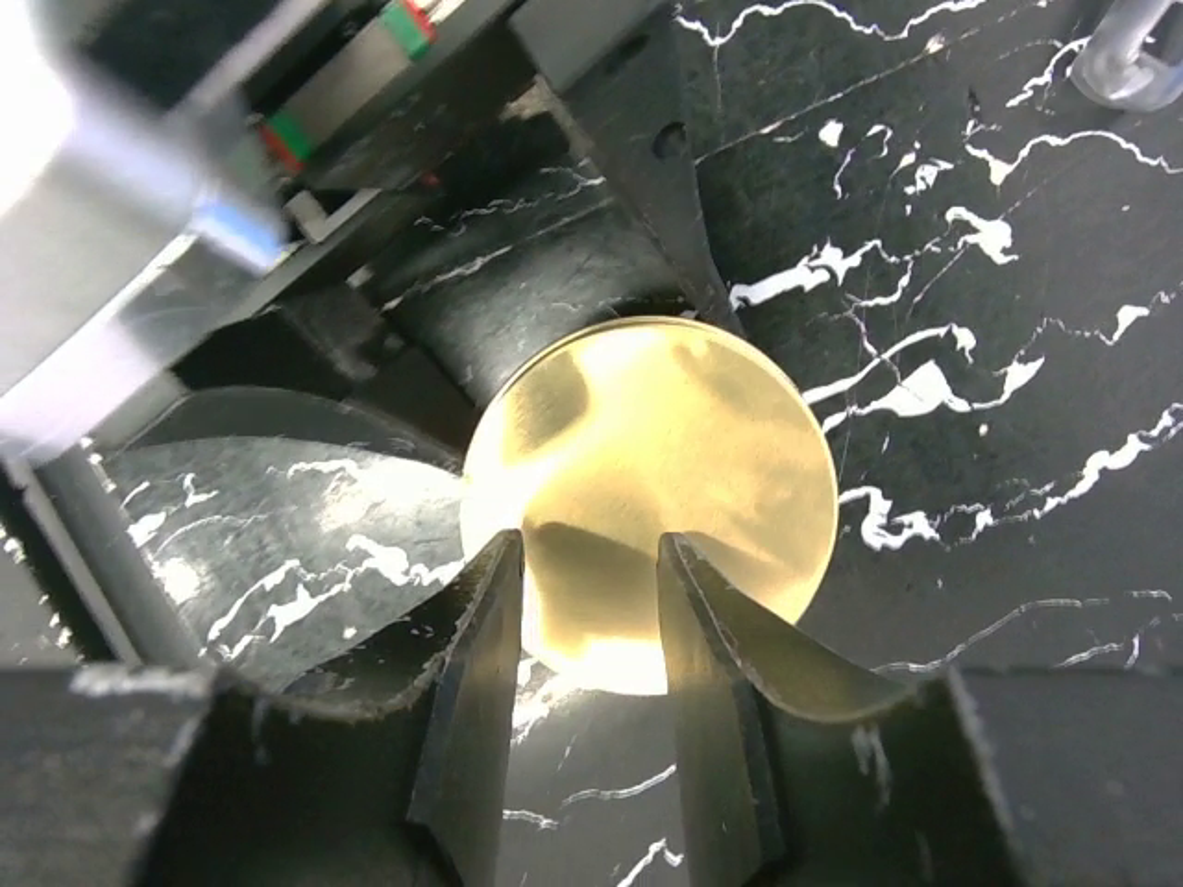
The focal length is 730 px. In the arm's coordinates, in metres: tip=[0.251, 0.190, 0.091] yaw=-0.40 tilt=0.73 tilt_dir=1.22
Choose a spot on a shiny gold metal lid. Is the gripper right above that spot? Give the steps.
Shiny gold metal lid: at (651, 425)
Spot straight below the gripper: (592, 535)
Error right in the picture ≈ 0.013 m
Error up in the picture ≈ 0.024 m
Picture right, in the arm's axes = (cos(yaw), sin(yaw)) = (cos(-0.40), sin(-0.40)) = (0.921, -0.389)
Picture up, in the arm's axes = (-sin(yaw), cos(yaw)) = (0.389, 0.921)
Move = error right · picture right + error up · picture up = 0.013 · (0.921, -0.389) + 0.024 · (0.389, 0.921) = (0.021, 0.017) m
Goal = tip + move = (0.251, 0.190) + (0.021, 0.017) = (0.272, 0.207) m
Distance to move = √(0.021² + 0.017²) = 0.027 m
Lined up (within 0.02 m)? 0.027 ≥ 0.02, so no
